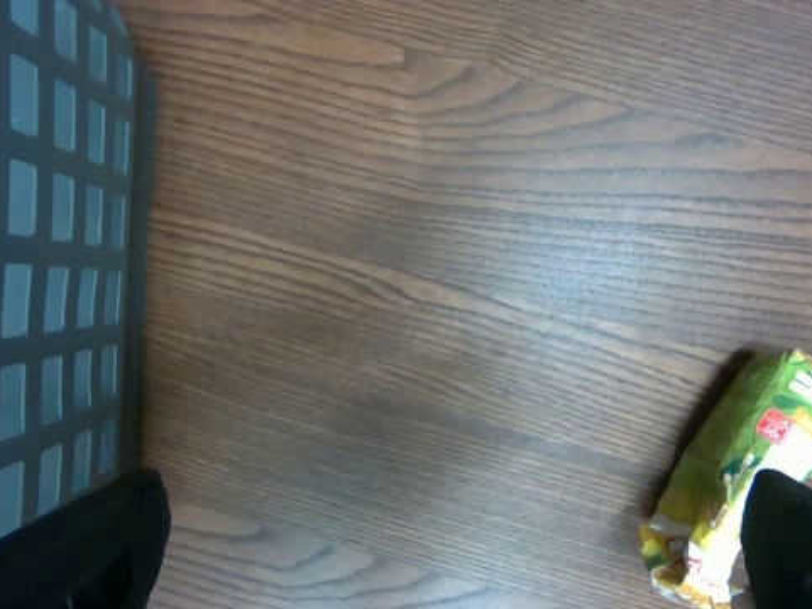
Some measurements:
Operator: Measure the sideways offset of the packet seen at <789, 416> from the jaws. [centimetres] Answer in JSON. Positive means left.
Robot: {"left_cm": -16.6}
Operator: Find the depth of the packet seen at <789, 416>. [centimetres] Answer in JSON.
Robot: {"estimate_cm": 26.4}
